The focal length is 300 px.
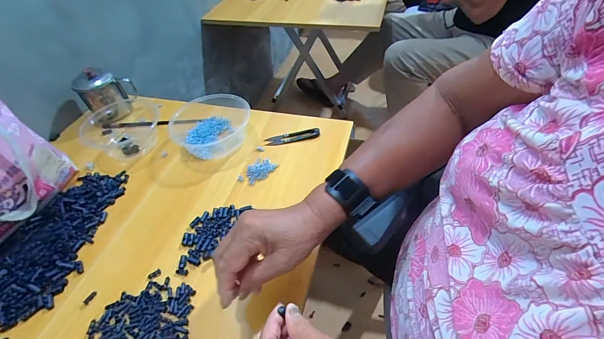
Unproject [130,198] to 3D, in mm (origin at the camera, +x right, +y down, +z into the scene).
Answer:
(-283, 48, 488)

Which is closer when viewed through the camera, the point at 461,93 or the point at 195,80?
the point at 461,93

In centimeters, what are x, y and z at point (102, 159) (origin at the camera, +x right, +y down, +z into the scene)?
(-36.1, -1.8, 53.3)

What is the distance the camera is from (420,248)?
0.321 m

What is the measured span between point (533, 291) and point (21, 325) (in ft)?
1.734

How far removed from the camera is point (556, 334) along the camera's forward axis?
0.160 m

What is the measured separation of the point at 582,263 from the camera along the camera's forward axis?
0.160 m

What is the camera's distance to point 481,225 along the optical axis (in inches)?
9.41

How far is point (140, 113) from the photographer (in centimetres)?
62.9

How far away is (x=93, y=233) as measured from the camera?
44.1cm

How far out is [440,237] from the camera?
28.3 centimetres

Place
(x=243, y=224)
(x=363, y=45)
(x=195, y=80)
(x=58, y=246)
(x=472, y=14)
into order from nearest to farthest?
1. (x=243, y=224)
2. (x=58, y=246)
3. (x=472, y=14)
4. (x=195, y=80)
5. (x=363, y=45)

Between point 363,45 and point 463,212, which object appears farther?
point 363,45

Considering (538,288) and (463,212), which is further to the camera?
(463,212)

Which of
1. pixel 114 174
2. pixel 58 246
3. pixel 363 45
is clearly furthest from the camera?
pixel 363 45

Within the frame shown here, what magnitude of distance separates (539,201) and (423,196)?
0.326 m

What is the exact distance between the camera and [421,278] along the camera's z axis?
0.966ft

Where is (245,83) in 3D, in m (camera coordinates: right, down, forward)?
(-0.255, -0.387, 1.332)

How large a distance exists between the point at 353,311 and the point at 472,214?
0.655 m

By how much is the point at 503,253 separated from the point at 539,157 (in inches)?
2.93

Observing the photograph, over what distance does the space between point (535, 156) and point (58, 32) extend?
82.1 cm

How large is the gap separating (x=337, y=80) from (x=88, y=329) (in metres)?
1.280

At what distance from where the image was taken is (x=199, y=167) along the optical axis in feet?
1.687
